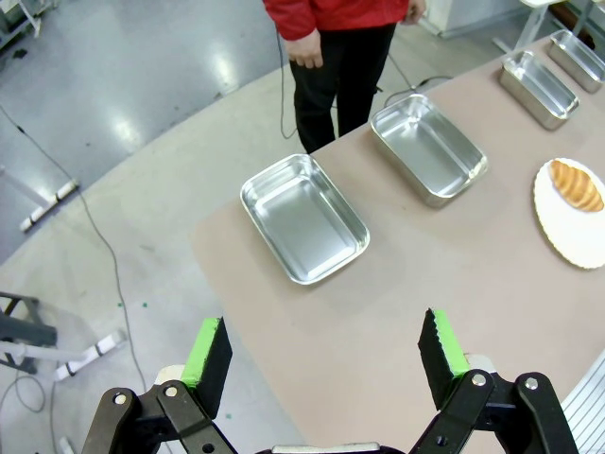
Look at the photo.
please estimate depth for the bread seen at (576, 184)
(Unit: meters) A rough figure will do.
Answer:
0.48 meters
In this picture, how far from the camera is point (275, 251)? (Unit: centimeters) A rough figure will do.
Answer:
47 centimeters
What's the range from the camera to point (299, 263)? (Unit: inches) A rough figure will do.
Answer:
20 inches
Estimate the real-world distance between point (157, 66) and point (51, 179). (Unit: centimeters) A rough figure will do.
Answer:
103 centimeters
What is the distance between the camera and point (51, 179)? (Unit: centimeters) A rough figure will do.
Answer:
175 centimeters
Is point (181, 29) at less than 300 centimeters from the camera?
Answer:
Yes
